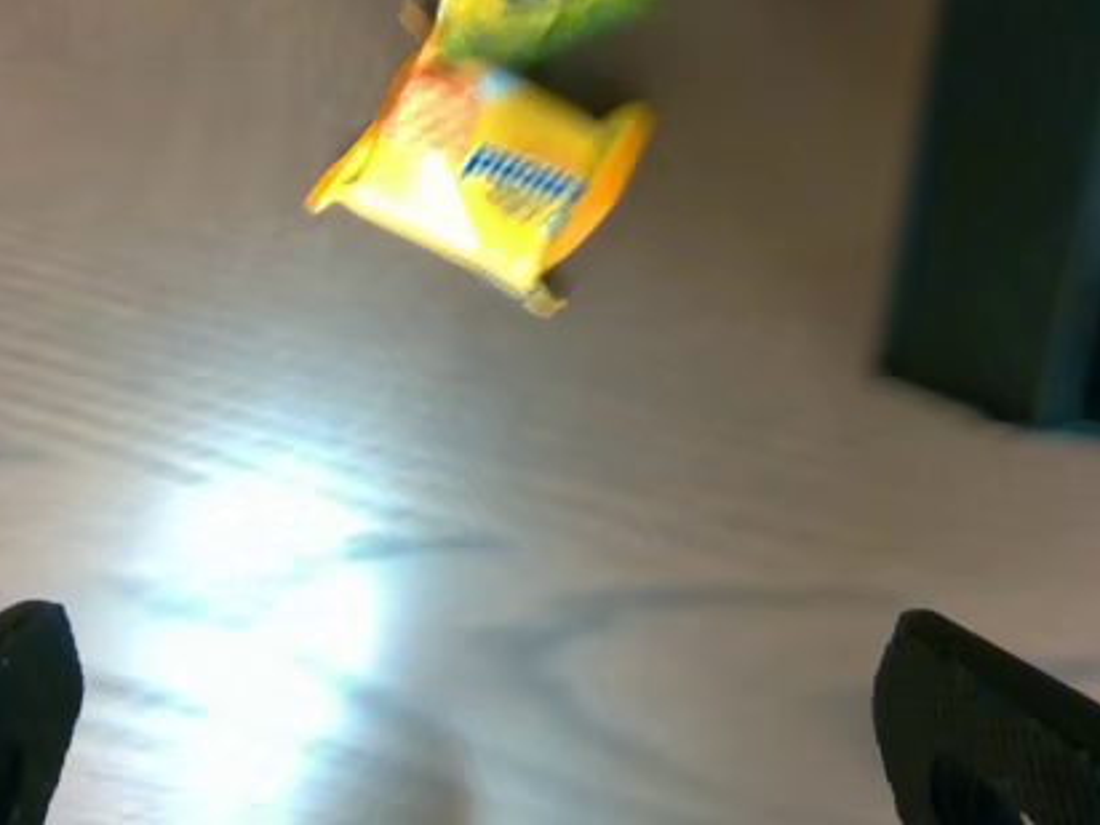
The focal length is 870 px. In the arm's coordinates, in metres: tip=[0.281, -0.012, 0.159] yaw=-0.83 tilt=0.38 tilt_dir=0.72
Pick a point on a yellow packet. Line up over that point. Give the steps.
Yellow packet: pixel (484, 169)
Going straight down, the gripper lands at: (463, 411)
Error right in the image ≈ 0.005 m
Error up in the image ≈ 0.070 m
Image right, in the arm's axes = (cos(yaw), sin(yaw)) = (cos(-0.83), sin(-0.83)) = (0.675, -0.738)
Image up, in the arm's axes = (-sin(yaw), cos(yaw)) = (0.738, 0.675)
Move = error right * image right + error up * image up = 0.005 * (0.675, -0.738) + 0.070 * (0.738, 0.675) = (0.055, 0.044) m
Goal = tip + move = (0.281, -0.012) + (0.055, 0.044) = (0.336, 0.032) m
Distance to move = sqrt(0.055^2 + 0.044^2) = 0.070 m
Lined up before the move (within 0.02 m)? 0.070 >= 0.02, so no
